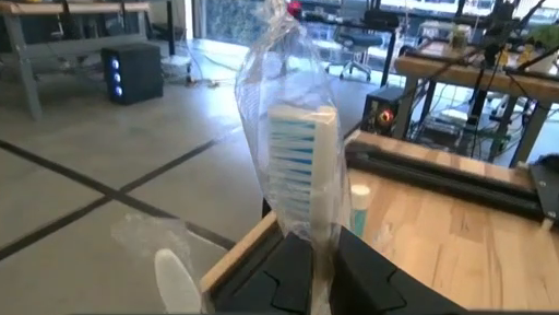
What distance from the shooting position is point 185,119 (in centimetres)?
317.8

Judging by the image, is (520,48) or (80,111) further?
(80,111)

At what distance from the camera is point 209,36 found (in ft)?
18.028

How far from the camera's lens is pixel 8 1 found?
2.765m

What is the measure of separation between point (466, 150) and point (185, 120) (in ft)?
7.421

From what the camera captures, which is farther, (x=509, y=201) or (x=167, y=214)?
(x=167, y=214)

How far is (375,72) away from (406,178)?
4189 mm

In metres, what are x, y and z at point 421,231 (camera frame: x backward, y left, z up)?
(-0.474, -0.195, -0.101)

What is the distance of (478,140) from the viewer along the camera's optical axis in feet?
8.213

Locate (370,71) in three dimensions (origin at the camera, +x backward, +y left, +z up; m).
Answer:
(-4.519, -1.162, 1.088)

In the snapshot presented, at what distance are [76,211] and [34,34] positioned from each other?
2120 mm

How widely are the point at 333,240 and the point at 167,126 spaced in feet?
10.162

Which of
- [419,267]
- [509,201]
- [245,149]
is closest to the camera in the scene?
[419,267]

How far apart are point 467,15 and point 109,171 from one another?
2.787 meters

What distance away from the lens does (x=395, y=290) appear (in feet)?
0.210

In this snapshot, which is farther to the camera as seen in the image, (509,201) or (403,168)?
(403,168)

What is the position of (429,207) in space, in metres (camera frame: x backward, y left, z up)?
(-0.531, -0.229, -0.076)

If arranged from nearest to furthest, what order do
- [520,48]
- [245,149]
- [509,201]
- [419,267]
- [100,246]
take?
[419,267] < [509,201] < [100,246] < [520,48] < [245,149]

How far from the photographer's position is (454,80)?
161.1cm

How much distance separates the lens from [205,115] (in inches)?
130.84

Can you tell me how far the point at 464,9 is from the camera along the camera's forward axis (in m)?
2.732

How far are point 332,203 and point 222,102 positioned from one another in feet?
12.106

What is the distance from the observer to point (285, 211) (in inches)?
3.45
